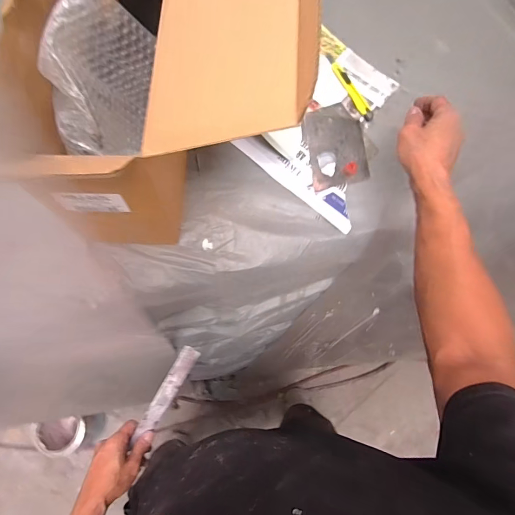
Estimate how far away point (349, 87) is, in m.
0.601
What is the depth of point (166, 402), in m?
0.561
